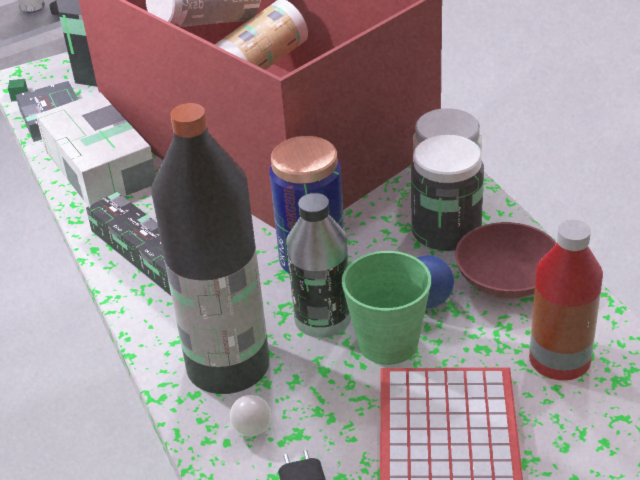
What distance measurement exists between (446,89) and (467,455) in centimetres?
186.3

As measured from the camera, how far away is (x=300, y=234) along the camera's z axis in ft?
3.652

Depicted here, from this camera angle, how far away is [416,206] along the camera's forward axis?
1257mm

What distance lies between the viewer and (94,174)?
4.439ft

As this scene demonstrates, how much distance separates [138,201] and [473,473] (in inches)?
23.00

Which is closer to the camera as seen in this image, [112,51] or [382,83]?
[382,83]

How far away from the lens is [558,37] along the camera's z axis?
295.3 cm

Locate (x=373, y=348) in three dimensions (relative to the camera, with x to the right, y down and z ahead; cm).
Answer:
(5.4, 11.0, 113.0)

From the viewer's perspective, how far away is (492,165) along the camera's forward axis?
253.1 cm

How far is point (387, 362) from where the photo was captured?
1142 mm

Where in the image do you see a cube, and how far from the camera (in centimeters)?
[16,88], 157.4 centimeters

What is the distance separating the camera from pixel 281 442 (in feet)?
3.525

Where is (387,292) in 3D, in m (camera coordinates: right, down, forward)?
(0.071, 0.055, 1.169)

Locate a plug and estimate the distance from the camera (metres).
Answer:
[301,469], 1.023 metres

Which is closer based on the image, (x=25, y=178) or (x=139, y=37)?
(x=139, y=37)

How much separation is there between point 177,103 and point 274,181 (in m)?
0.235

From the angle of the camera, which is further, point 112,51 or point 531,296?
point 112,51

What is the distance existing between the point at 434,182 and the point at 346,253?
0.149 meters

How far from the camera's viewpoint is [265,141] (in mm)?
1247
